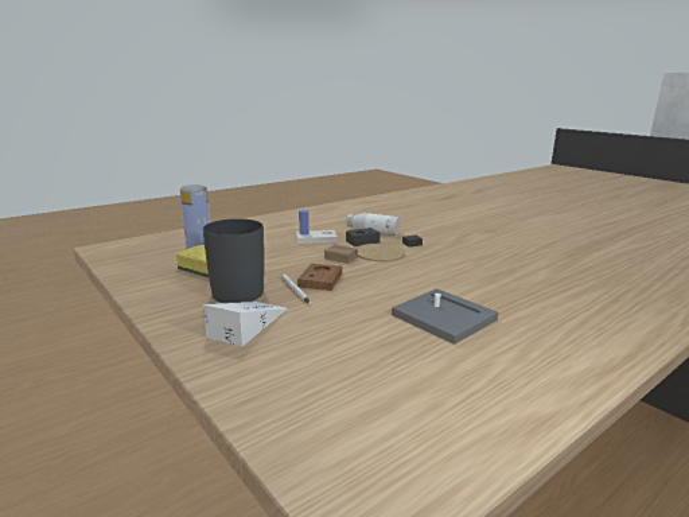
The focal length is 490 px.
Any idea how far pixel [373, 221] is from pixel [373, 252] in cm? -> 13.7
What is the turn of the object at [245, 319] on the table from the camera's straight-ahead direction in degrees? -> 23
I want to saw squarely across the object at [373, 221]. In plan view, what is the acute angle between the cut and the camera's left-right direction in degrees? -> 68
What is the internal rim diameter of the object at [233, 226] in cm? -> 9.1
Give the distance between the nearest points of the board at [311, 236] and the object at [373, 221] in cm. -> 4.9
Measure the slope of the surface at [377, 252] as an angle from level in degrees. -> 1
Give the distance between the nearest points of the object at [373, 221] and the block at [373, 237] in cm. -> 2.1
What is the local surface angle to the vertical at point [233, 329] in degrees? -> 0
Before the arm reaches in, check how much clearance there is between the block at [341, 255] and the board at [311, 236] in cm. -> 7.0
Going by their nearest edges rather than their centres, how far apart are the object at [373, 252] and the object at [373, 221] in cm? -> 6.2
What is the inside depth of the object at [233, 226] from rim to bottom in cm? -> 11.2
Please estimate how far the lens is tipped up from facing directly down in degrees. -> 70
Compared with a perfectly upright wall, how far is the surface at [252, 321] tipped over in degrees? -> 0
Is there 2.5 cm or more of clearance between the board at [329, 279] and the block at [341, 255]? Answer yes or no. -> yes
